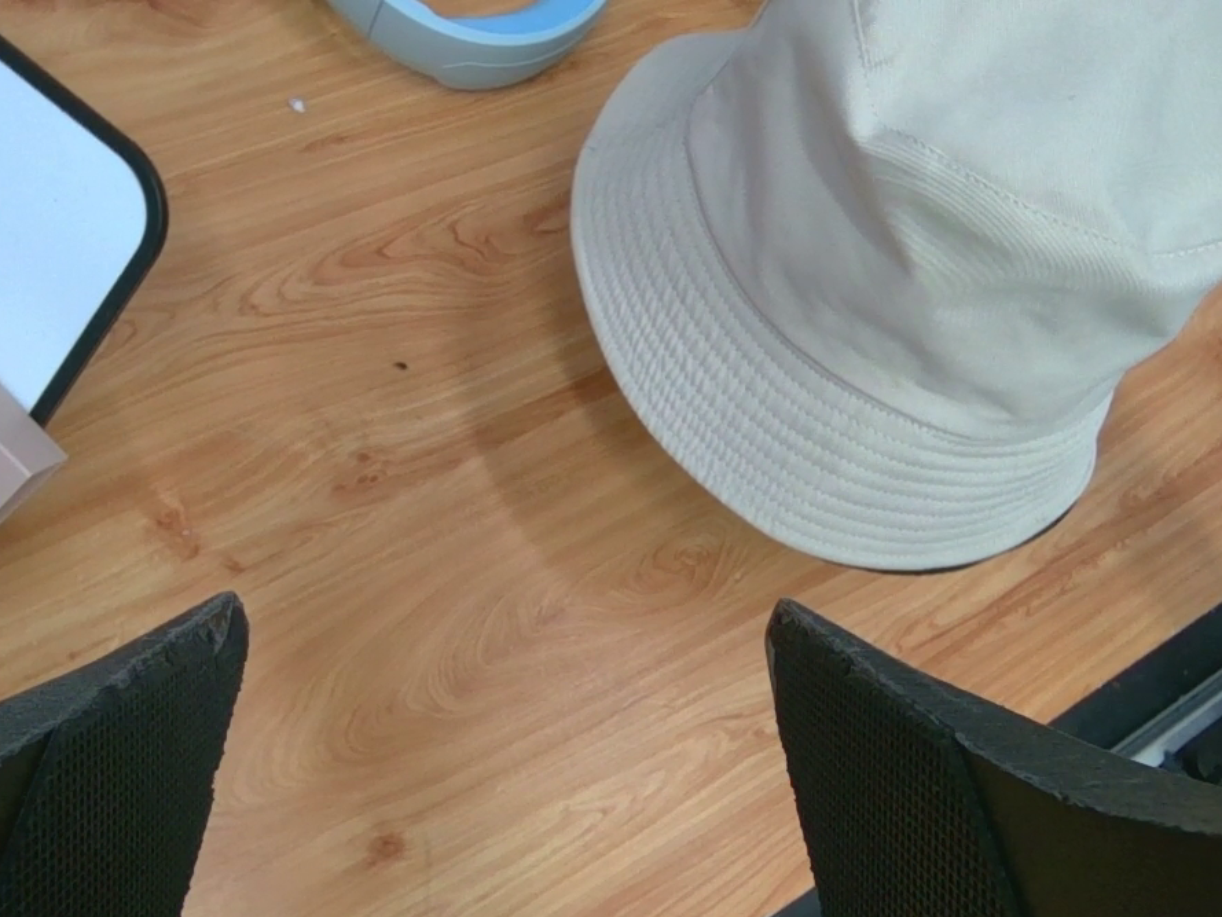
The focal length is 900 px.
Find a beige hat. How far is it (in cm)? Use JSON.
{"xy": [939, 228], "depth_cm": 25.4}
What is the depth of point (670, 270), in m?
0.339
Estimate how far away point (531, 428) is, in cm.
45.2
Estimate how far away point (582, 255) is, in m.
0.365
